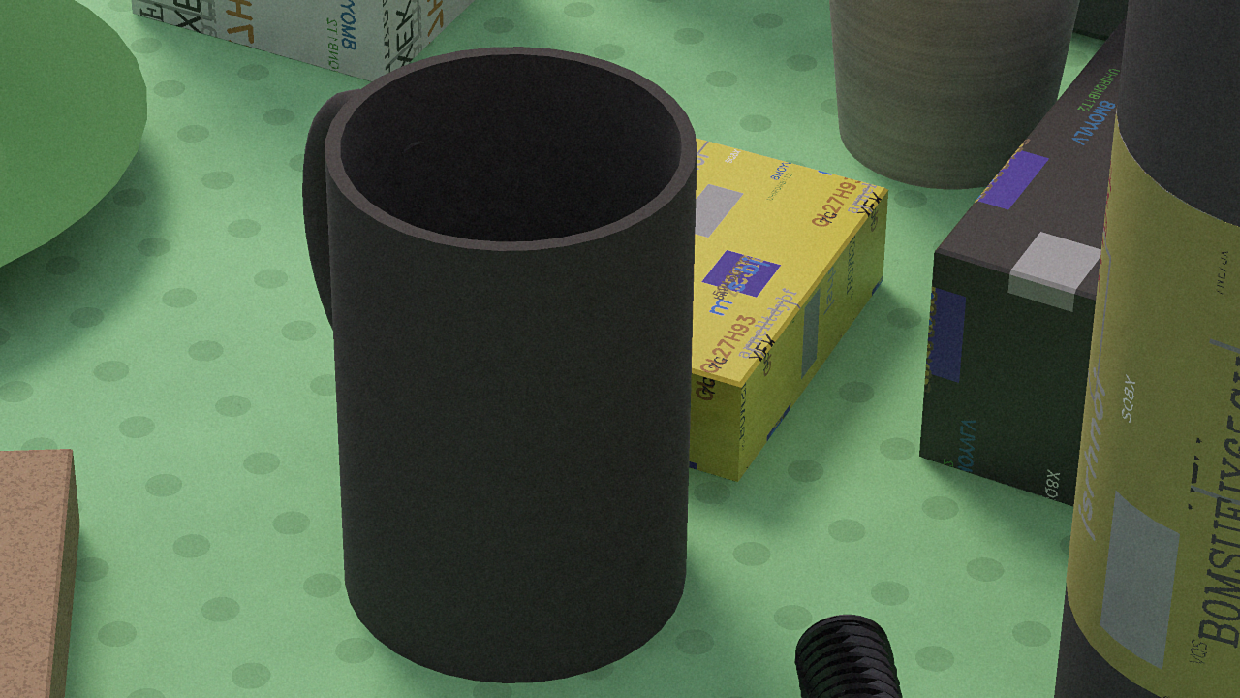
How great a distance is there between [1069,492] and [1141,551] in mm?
122

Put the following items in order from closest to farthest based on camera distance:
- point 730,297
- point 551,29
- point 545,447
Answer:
1. point 545,447
2. point 730,297
3. point 551,29

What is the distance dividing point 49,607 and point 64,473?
0.044 metres

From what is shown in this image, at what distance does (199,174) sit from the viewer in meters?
0.908

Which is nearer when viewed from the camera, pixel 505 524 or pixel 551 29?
pixel 505 524

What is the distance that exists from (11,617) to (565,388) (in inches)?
4.90

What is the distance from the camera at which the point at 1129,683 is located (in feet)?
2.296

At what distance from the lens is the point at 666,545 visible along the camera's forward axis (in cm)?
75.9

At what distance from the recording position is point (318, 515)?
2.626ft

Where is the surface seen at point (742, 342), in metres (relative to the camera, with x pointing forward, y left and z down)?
(0.806, -0.027, -0.001)

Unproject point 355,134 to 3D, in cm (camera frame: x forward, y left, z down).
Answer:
(73.3, 5.3, -4.3)

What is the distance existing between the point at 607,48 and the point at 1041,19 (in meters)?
0.132

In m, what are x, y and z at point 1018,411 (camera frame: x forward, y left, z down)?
(0.797, -0.087, 0.014)

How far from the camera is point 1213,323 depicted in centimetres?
64.2

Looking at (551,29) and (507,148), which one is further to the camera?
(551,29)

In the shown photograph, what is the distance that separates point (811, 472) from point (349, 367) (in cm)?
12.9

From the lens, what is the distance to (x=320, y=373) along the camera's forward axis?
0.842 m

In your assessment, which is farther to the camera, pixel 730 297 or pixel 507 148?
pixel 730 297

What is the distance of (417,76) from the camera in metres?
0.744

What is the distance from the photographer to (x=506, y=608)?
0.744 meters

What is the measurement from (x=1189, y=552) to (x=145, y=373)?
27.5 cm

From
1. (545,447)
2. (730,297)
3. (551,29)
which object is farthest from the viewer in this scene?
(551,29)

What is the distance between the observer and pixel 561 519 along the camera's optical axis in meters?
0.732
